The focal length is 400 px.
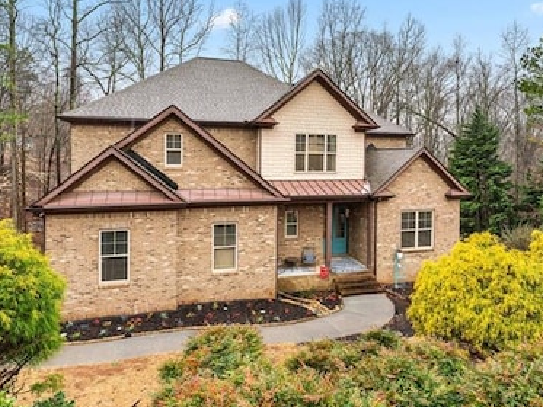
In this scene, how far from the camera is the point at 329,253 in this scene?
1470cm

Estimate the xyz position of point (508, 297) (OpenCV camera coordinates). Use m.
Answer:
(4.06, 1.58, 6.78)

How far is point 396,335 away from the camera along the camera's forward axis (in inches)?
252

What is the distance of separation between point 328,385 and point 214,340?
9.68ft

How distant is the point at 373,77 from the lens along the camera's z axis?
2946 cm

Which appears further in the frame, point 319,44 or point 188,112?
point 319,44

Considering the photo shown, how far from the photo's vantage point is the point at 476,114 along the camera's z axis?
2105 cm

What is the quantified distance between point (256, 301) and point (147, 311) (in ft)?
10.7

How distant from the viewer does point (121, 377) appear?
8.65 metres

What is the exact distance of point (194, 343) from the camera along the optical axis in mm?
6344

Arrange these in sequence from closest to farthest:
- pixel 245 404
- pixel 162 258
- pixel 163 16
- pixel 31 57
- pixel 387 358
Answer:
pixel 245 404 < pixel 387 358 < pixel 162 258 < pixel 31 57 < pixel 163 16

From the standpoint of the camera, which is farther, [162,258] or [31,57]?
[31,57]

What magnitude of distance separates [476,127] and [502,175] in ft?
9.62

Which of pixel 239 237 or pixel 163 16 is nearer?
pixel 239 237

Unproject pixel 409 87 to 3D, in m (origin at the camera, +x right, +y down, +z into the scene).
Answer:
(10.72, -8.96, 29.71)

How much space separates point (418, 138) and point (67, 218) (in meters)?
28.0

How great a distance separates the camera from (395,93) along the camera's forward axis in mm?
29513

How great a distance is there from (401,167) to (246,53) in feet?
59.8

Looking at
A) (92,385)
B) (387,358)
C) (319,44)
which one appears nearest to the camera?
(387,358)

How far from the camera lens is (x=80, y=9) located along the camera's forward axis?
21168 millimetres

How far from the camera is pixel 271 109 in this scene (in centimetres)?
1442

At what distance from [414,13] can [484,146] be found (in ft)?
43.0

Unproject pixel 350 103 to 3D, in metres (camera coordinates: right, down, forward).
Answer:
(3.10, -3.92, 15.25)
